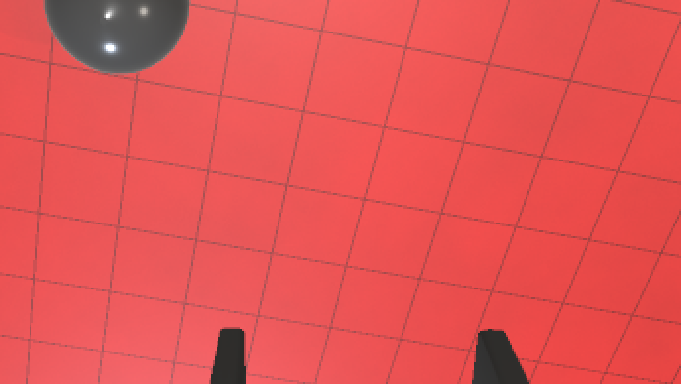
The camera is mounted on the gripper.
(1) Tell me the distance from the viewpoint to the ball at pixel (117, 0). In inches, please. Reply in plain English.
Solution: In this image, the depth of the ball at pixel (117, 0) is roughly 8.5in.
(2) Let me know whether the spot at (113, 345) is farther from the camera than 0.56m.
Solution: No
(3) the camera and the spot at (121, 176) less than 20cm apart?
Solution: No
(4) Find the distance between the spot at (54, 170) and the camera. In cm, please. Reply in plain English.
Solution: The range from the camera to the spot at (54, 170) is 27.7cm.
